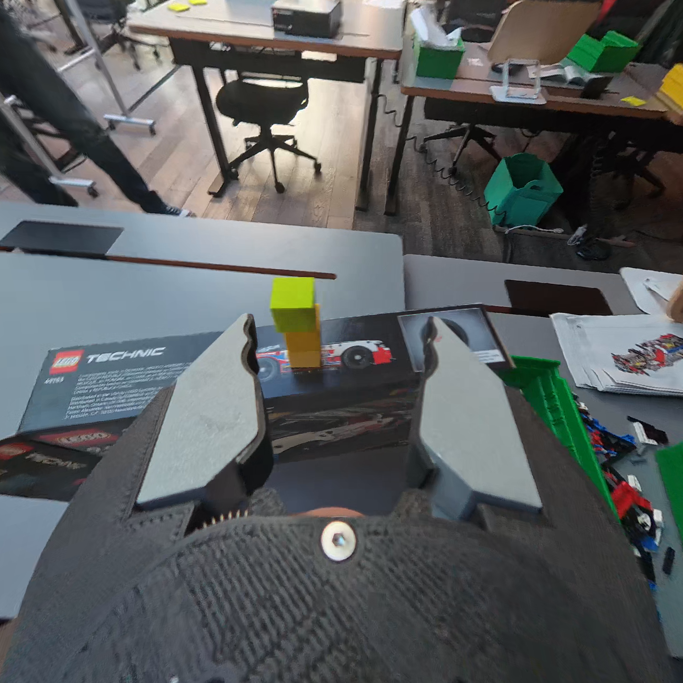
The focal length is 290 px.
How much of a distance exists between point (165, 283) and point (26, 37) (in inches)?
58.66

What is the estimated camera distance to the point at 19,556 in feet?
1.203

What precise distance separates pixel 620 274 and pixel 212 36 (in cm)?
181.7

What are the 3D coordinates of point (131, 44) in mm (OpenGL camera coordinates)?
(-2321, 3271, -3161)

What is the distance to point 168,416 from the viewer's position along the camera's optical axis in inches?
3.07

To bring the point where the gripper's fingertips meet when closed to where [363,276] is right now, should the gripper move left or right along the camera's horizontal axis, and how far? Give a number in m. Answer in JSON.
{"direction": "right", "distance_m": 0.051}

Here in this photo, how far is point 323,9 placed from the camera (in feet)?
4.041

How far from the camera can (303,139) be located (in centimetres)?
246.8

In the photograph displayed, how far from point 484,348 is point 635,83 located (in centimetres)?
228.1

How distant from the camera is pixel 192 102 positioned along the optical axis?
278.1cm

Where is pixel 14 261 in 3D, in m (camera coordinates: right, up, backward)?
(-0.726, 0.176, -0.636)

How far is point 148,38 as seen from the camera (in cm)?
356.6

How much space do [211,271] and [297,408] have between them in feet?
1.690

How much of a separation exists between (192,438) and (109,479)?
0.69 inches

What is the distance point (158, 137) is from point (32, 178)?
1.260 metres

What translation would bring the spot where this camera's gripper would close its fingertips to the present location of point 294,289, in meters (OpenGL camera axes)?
(-0.029, 0.017, -0.025)

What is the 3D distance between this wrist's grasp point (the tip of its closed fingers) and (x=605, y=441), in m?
0.658

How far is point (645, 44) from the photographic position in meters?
1.712

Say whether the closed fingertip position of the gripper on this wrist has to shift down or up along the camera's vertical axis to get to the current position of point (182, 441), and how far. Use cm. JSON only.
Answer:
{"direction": "down", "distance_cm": 4.0}

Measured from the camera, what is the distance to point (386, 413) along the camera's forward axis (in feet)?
1.033

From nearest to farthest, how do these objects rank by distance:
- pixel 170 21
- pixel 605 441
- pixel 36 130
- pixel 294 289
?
1. pixel 294 289
2. pixel 605 441
3. pixel 170 21
4. pixel 36 130

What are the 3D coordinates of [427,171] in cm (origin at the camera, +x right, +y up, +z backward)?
(69.1, 136.9, -230.5)

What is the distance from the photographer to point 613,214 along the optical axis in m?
2.081

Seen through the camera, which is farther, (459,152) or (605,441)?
(459,152)

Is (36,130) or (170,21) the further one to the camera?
(36,130)

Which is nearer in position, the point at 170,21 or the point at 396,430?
the point at 396,430

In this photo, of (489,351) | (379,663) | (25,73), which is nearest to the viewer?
(379,663)
